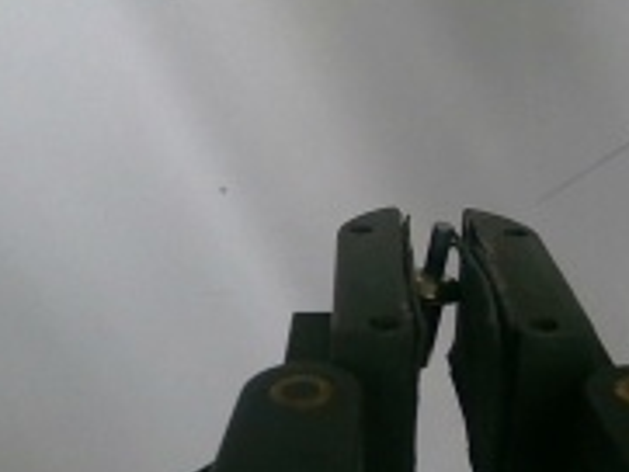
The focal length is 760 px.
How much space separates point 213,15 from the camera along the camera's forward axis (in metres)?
0.184

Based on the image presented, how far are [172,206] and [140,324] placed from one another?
0.030 meters

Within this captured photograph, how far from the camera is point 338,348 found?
0.078 m

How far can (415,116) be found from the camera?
18.7 centimetres

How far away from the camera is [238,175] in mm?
186

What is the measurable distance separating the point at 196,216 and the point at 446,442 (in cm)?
8.6

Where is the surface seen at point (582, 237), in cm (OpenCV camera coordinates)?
(6.9, 0.0, 19.0)

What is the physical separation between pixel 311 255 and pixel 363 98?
0.133ft

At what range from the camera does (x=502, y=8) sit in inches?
7.32

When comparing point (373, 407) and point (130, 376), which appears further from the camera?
point (130, 376)

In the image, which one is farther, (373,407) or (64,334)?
(64,334)

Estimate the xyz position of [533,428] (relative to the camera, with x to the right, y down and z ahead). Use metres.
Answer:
(0.023, 0.020, 0.077)

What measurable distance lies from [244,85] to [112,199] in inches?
1.65

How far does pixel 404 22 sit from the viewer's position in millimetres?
186

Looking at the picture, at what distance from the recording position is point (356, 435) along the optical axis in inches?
2.62

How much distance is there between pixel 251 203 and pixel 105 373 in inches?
2.16

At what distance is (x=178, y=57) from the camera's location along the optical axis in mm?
184

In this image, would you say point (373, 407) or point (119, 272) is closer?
point (373, 407)

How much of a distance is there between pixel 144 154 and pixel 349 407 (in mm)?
128

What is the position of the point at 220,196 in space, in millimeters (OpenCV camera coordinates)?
(-22, -10, 186)

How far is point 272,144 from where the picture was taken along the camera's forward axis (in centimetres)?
18.6
